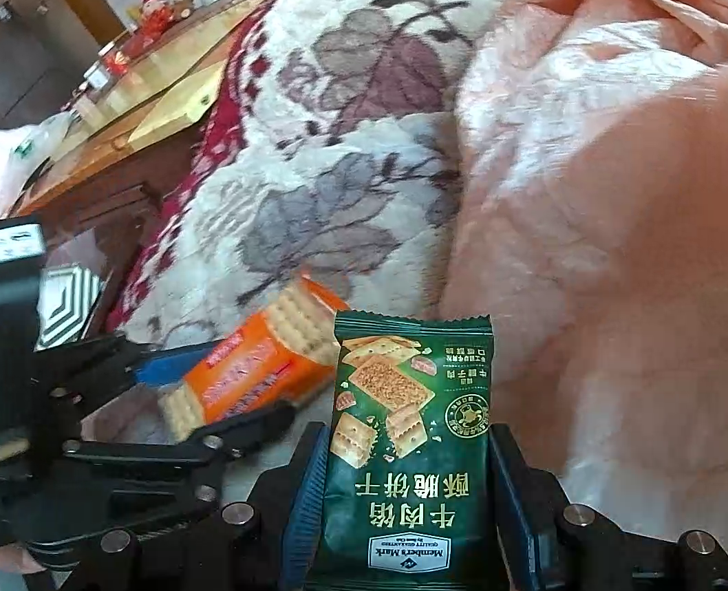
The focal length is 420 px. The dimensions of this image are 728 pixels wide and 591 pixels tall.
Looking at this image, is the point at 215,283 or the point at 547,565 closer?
the point at 547,565

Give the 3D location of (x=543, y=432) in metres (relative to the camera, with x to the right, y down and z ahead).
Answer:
(0.068, 0.052, 0.146)

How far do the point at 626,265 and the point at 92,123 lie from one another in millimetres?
1302

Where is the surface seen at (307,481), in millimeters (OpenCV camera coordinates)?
(-14, 43, 92)

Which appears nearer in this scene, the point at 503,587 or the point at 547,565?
the point at 547,565

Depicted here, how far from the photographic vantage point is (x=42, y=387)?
0.147 m

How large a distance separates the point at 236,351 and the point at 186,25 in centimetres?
193.1

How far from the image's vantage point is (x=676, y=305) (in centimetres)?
8.7

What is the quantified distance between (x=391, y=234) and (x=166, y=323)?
0.178 m

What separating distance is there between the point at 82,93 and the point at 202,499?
1.637 m

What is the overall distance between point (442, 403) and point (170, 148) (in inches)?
26.25

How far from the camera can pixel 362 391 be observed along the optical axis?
0.402 ft

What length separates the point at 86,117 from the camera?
112.8 cm

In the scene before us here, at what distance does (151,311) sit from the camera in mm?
316

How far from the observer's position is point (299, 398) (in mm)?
196

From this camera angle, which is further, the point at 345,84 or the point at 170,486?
the point at 345,84

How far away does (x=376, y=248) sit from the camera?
0.261 metres

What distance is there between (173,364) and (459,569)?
0.178 meters

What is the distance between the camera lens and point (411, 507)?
0.324ft

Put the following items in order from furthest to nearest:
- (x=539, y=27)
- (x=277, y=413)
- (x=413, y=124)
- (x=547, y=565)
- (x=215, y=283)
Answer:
(x=413, y=124) → (x=215, y=283) → (x=539, y=27) → (x=277, y=413) → (x=547, y=565)

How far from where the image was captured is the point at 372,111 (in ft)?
1.189

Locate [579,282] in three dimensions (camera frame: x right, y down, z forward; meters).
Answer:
(0.067, -0.005, 0.121)

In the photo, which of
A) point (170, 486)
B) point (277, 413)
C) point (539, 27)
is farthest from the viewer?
point (539, 27)
